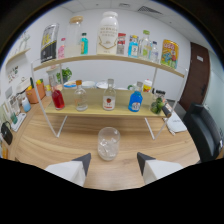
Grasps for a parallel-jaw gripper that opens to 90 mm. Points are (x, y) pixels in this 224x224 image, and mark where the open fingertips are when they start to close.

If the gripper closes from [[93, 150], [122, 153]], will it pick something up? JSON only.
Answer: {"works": false, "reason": "slips"}

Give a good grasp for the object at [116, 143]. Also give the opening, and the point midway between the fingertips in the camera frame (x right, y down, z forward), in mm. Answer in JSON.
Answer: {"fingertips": [[95, 139], [122, 141]], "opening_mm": 83, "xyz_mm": [-9, 84, 251]}

